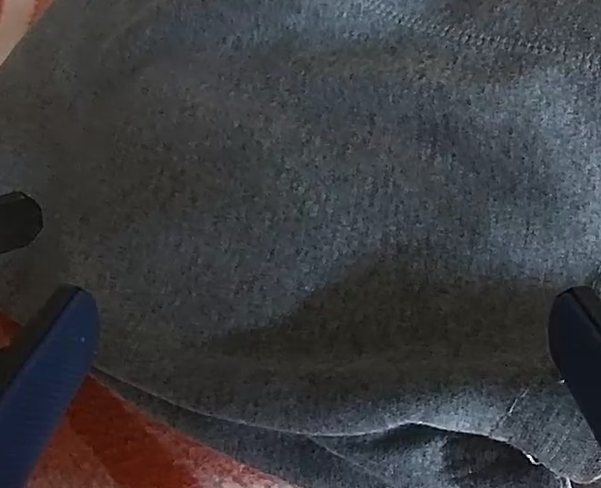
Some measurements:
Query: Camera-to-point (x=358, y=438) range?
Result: Point (x=358, y=438) has a depth from the camera of 135 millimeters.
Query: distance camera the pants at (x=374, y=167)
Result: The camera is separated from the pants at (x=374, y=167) by 153 millimeters.
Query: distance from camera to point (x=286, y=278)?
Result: The image puts point (x=286, y=278) at a depth of 155 millimeters.
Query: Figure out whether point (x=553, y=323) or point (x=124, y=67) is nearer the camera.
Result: In the comparison between point (x=124, y=67) and point (x=553, y=323), the closer to the camera is point (x=553, y=323).
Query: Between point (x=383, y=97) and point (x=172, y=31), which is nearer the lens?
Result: Of point (x=172, y=31) and point (x=383, y=97), nearest the camera position is point (x=383, y=97).
